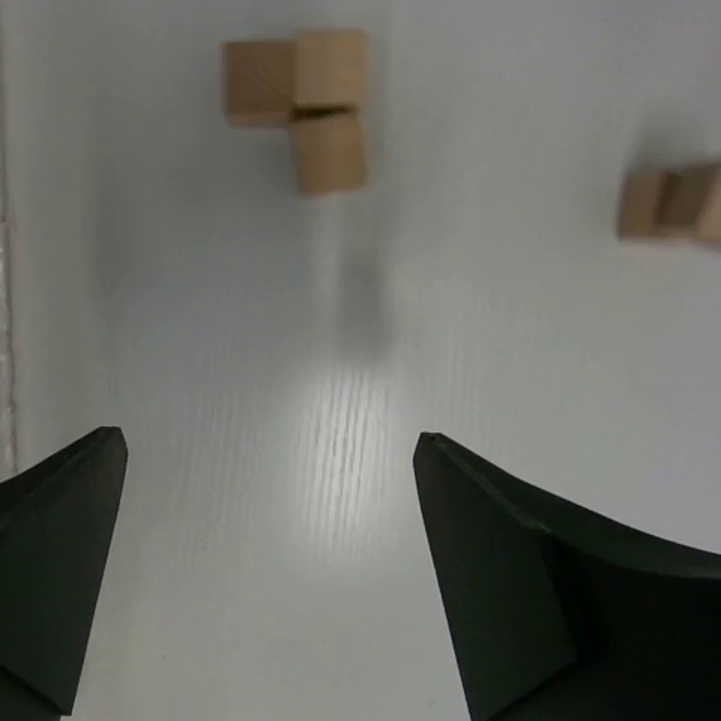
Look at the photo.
Q: Is the cube at (329, 56) located left of the jaws in this frame? (Y/N)
A: N
Q: The spot occupied by the cube at (329, 56) is where the wood block at (259, 66) needs to end up; what move in the camera's left/right, up/down and forward/back directions gets it there? Report lengths in inches. Positive means right and up and forward.
A: 1.1, 0.1, -0.1
